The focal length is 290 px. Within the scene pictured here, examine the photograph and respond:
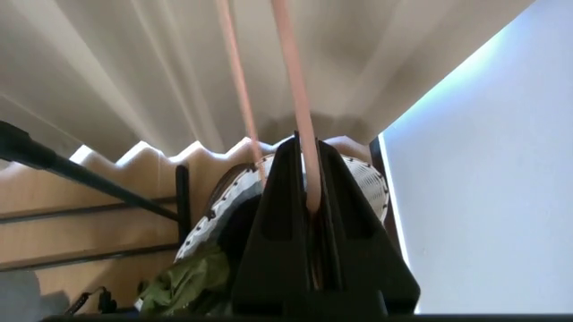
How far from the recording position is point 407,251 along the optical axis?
3.258ft

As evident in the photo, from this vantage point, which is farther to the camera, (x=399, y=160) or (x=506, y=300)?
(x=399, y=160)

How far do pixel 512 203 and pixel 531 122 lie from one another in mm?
173

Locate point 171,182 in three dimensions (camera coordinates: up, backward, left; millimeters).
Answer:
(-72, -1004, 393)

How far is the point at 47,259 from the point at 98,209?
20.3 centimetres

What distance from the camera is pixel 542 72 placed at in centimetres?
52.6

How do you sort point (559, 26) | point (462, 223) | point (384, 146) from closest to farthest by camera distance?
point (559, 26), point (462, 223), point (384, 146)

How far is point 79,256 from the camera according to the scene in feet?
3.00

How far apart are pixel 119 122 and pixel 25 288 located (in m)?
0.57

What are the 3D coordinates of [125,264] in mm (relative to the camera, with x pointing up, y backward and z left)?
(-329, -929, 512)

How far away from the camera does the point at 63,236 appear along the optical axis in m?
0.92

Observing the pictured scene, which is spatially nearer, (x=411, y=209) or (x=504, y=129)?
(x=504, y=129)

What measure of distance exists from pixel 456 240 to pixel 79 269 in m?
1.12

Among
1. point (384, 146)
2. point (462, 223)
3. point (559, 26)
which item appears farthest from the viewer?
point (384, 146)

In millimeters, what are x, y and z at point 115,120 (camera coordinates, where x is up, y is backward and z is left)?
(121, -839, 491)

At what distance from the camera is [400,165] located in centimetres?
97.6

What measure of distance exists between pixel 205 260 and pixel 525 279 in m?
0.66

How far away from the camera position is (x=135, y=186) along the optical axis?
3.211 feet

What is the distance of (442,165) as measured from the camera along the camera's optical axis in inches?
31.10

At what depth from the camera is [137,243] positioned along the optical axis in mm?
947

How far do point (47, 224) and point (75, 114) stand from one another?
0.40 metres

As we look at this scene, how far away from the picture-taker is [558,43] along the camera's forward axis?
1.642ft

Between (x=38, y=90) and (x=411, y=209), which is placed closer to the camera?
(x=38, y=90)
